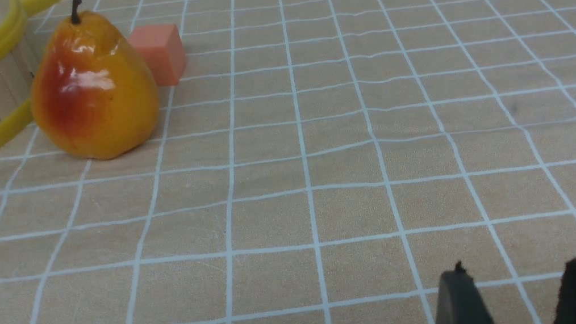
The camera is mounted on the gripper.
Input: How far into the scene is pixel (13, 319), counting from the camera, in cm? Return JSON.
Output: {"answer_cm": 26.3}
Input: How far are pixel (104, 95) and pixel (539, 238) from each other, in cm? Return JSON.
Output: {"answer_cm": 26.3}
Input: Depth reading at pixel (539, 238), in cm? Return JSON.
Output: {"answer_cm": 26.2}
Input: how far is pixel (514, 282) from pixel (84, 297) in real life
Answer in cm. Return JSON.
Output: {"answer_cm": 21.5}
Input: Looking at this photo, what's the depth of pixel (104, 95), in cm? Return JSON.
Output: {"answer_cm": 32.4}
Input: distance from camera to pixel (84, 297), in cm? Return JSON.
Output: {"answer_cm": 26.8}
Input: Give the 3D distance separating pixel (50, 45) and pixel (338, 16). Answer in cm. Return JSON.
Output: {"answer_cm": 25.5}
